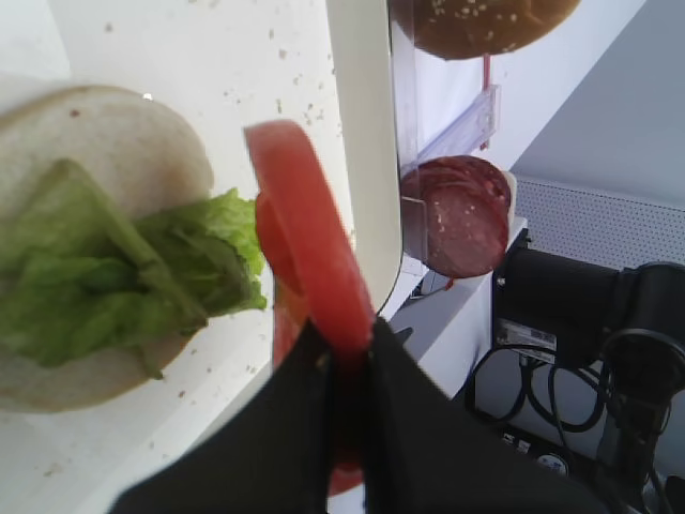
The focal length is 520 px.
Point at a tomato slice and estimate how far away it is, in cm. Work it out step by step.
Pixel: (305, 245)
Edges: (265, 122), (360, 355)
Size in pixels = √((360 - 265)² + (355 - 122)²) = 252 px
Real size ≈ 5.0 cm
Distance = focal length · real size / size in pixels = 520 · 5.0 / 252 = 10.3 cm
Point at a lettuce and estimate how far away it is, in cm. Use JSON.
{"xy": [119, 252], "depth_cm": 13.2}
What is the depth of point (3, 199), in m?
0.116
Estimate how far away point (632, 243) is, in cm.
162.6
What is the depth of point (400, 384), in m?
0.085
